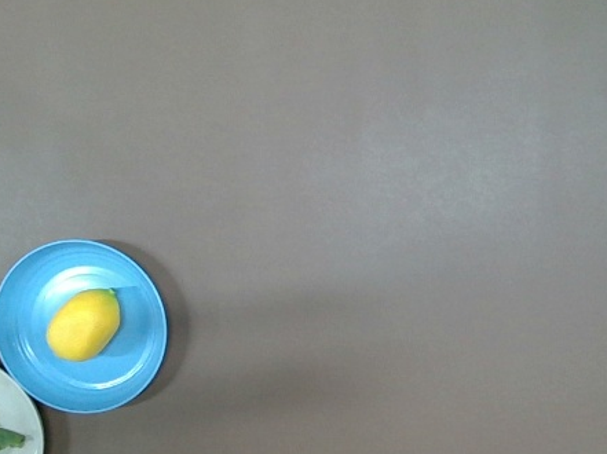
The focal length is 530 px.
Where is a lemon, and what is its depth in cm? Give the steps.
Position in the image: (86, 323)
Edge pixels: (56, 354), (115, 295)
Size in the image = √((115 - 56)² + (354 - 295)²) = 83 px
True size ≈ 8.4 cm
Distance = focal length × true size / size in the image = 530 × 8.4 / 83 = 53.6 cm
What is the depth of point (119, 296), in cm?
59.1
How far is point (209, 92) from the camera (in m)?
0.578
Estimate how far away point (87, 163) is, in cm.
59.0
